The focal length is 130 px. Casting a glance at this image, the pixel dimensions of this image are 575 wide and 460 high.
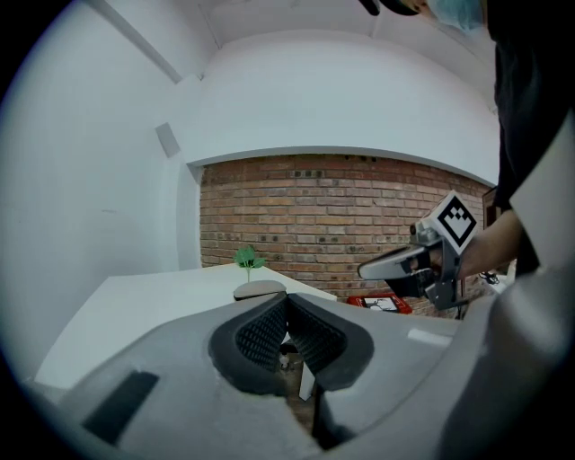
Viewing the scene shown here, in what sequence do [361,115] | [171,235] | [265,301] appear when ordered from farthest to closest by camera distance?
1. [171,235]
2. [361,115]
3. [265,301]

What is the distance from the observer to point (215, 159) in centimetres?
76.9

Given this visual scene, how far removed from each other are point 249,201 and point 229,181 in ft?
0.70

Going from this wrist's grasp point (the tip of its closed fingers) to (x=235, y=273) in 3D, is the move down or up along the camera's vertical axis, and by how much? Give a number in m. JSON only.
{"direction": "down", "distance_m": 0.170}

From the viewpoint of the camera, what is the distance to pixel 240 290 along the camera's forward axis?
37.0 centimetres

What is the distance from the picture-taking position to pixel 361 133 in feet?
2.04

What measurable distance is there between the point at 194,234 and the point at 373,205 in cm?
123.1

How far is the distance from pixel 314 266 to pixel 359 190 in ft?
1.81

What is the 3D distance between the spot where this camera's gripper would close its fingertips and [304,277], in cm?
76.9

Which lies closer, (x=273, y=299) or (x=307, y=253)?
(x=273, y=299)

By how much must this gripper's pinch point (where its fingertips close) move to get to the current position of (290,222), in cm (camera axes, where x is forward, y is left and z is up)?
(72.1, -1.0, 9.0)

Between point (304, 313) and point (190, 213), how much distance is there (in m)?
1.03

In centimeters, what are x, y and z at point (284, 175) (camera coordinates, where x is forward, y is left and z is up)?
(83.0, 2.1, 33.6)

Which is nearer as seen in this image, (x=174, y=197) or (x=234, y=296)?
(x=234, y=296)

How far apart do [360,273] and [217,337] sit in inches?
7.52

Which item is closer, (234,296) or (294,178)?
(234,296)

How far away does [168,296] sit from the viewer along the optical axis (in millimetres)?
346

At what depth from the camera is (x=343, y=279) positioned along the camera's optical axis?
2.618 ft

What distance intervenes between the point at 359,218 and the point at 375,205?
0.454 ft

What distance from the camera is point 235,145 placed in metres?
0.70

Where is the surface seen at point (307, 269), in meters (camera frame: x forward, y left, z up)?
(0.824, -0.126, -0.256)

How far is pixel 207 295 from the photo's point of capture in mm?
406

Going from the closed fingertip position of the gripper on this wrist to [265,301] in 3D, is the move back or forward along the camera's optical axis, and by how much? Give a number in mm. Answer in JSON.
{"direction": "back", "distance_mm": 21}

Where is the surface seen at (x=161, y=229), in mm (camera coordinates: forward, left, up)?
(687, 813, -8)

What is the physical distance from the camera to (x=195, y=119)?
725 mm

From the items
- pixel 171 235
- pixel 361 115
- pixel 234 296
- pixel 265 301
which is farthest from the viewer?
pixel 171 235

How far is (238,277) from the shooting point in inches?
23.02
